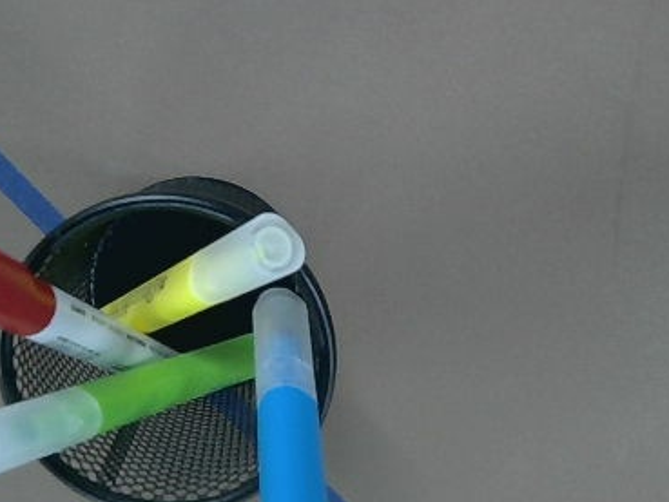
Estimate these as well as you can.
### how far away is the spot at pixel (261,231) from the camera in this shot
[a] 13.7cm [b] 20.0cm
[b]

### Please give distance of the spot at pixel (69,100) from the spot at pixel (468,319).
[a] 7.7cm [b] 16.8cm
[b]

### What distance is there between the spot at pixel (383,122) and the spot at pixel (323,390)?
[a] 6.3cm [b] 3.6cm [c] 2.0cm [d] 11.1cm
[d]

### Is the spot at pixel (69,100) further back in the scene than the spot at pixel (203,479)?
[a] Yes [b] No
[a]

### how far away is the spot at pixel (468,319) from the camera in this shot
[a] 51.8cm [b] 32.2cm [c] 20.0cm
[b]

